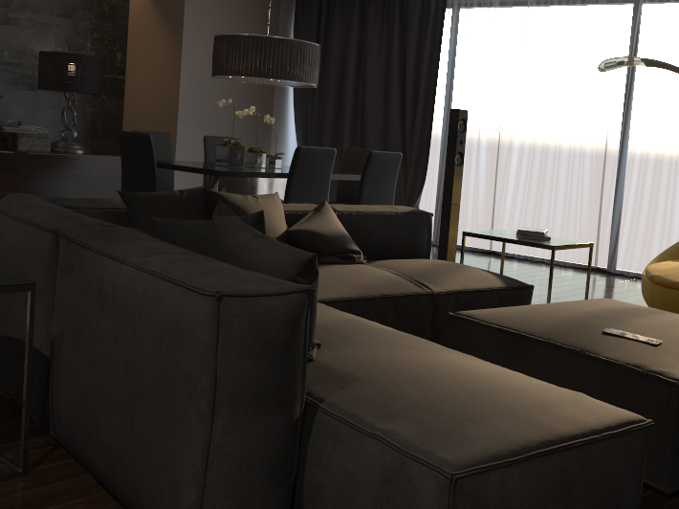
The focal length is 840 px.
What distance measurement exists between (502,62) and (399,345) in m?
6.07

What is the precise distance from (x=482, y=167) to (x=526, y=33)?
4.49ft

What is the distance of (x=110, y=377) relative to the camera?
7.35 ft

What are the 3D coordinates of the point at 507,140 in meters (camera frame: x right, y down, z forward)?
(1.65, -1.12, 8.13)

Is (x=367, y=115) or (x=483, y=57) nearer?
(x=483, y=57)

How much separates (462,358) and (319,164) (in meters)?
3.22

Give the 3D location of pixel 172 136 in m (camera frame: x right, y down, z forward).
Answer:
(-1.66, -1.18, 8.46)

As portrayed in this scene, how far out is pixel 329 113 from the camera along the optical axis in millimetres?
9098

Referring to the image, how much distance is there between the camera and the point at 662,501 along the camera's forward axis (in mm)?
2596

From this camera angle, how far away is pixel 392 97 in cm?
866

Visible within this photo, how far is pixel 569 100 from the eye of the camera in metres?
7.67

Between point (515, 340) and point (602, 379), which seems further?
point (515, 340)

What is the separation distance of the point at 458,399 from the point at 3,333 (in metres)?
1.72

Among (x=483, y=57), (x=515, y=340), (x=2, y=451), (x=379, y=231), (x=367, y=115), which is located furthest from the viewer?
(x=367, y=115)

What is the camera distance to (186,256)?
228cm

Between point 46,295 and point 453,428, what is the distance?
151cm

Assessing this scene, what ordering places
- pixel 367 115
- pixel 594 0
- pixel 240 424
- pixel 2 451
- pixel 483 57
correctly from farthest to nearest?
pixel 367 115
pixel 483 57
pixel 594 0
pixel 2 451
pixel 240 424

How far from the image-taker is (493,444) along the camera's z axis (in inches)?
73.3

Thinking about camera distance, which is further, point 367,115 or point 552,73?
point 367,115

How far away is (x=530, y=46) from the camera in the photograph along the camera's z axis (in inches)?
311

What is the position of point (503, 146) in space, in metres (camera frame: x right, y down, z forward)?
(1.61, -1.06, 8.13)

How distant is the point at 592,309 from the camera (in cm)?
332

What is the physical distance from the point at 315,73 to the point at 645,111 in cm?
308
